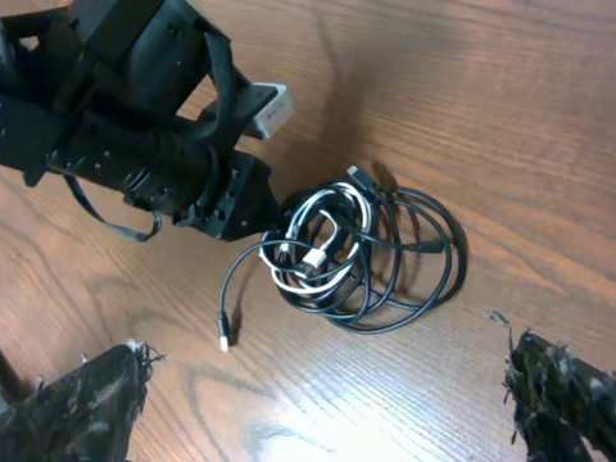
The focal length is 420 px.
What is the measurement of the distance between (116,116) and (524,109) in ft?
0.96

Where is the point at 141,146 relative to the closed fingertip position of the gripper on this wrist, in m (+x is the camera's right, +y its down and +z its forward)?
(-0.099, -0.084, 0.151)

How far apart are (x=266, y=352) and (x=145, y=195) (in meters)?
0.19

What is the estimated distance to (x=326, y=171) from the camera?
40.1 centimetres

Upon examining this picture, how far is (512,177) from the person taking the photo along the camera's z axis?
0.32 metres

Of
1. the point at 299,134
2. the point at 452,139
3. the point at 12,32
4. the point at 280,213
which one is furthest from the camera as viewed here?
the point at 299,134

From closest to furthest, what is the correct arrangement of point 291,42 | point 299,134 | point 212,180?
point 212,180
point 299,134
point 291,42

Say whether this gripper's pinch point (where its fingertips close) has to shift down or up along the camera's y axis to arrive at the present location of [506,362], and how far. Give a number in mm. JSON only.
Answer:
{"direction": "down", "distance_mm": 57}

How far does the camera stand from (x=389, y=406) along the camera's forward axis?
0.32 m

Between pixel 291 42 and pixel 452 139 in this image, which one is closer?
pixel 452 139

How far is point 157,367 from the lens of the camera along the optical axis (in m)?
0.44

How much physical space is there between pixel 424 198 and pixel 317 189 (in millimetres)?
94

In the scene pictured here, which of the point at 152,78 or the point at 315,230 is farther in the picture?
the point at 315,230

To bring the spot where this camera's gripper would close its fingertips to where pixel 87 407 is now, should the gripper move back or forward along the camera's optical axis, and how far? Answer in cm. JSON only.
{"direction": "back", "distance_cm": 1.8}

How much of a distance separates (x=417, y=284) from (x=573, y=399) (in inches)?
10.37

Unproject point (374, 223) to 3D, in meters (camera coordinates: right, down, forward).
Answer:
(0.055, -0.006, 0.345)

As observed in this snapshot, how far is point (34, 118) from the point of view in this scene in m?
0.20

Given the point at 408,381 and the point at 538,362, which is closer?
the point at 538,362

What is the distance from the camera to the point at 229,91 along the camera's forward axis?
0.859ft

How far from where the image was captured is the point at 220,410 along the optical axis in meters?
0.39

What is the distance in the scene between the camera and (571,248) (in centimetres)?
28.4

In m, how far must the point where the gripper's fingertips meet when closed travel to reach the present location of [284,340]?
0.29

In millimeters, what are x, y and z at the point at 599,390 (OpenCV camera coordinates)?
(47, 26, 66)

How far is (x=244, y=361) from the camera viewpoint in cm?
39.1

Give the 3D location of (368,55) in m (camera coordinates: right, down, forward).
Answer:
(0.061, -0.174, 0.411)

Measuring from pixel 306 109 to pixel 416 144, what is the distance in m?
0.13

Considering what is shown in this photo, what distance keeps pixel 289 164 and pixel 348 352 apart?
0.634 ft
